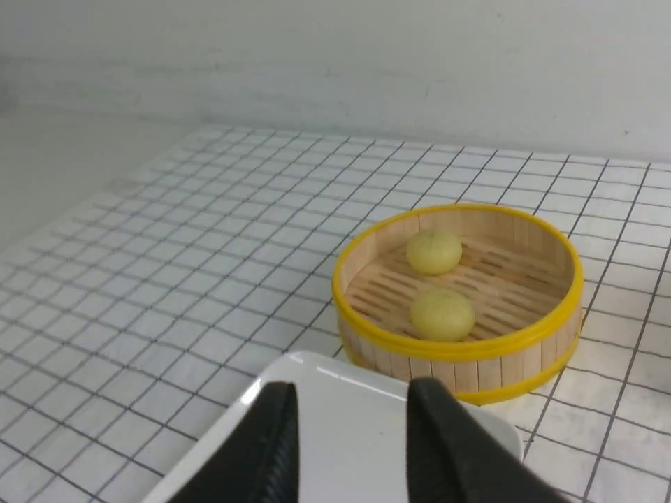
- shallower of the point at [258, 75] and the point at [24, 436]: point at [24, 436]
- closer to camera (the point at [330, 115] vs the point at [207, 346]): point at [207, 346]
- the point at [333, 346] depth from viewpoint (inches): 24.4
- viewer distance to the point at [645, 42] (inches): 29.1
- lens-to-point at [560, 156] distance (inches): 33.9
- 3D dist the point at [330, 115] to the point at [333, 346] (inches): 21.7
